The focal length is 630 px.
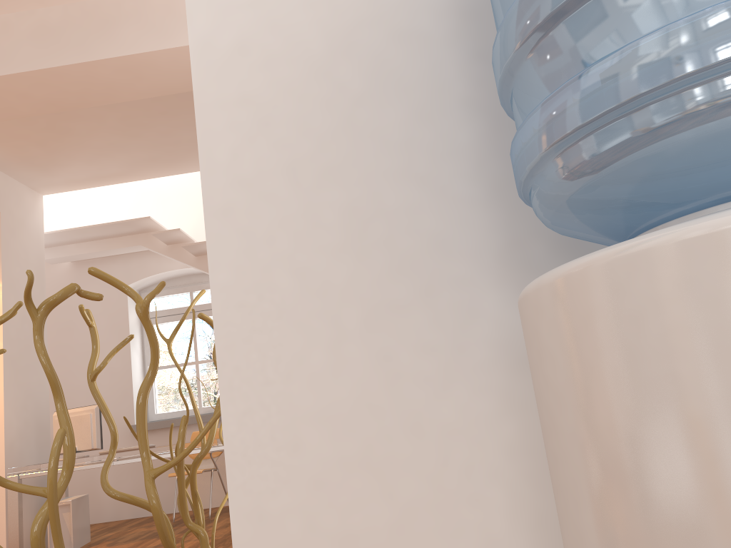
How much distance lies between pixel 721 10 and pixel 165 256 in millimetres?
7028

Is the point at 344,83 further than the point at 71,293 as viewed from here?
No

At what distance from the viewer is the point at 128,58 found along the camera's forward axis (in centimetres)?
369

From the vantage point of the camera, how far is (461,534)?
29.0 inches

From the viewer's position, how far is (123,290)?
3.57ft

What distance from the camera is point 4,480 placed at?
2.79 feet

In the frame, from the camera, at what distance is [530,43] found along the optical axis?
1.69ft

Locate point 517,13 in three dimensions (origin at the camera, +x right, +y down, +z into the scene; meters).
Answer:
(0.13, -0.22, 0.52)

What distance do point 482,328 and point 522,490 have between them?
195 millimetres

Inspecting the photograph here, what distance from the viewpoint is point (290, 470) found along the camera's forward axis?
2.51 feet

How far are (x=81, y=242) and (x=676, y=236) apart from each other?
7.36m

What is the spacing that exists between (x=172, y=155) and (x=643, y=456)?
6.07 meters

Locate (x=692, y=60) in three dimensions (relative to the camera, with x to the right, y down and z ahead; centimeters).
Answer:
(21, -14, 40)

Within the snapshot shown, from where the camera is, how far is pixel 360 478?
2.48 ft

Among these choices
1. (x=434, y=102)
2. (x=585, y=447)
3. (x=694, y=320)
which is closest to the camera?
(x=694, y=320)

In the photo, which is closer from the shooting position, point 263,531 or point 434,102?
point 263,531

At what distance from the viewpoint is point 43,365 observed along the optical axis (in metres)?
0.91

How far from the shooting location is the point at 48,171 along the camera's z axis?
5957mm

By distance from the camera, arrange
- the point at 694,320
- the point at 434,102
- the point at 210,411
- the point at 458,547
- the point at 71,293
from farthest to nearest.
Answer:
the point at 210,411 → the point at 71,293 → the point at 434,102 → the point at 458,547 → the point at 694,320

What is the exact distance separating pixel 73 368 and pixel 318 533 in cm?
744

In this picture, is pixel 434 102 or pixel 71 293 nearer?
pixel 434 102

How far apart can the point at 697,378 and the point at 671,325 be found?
34 mm

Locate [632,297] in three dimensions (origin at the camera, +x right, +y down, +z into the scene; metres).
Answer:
(0.17, 0.02, 0.40)
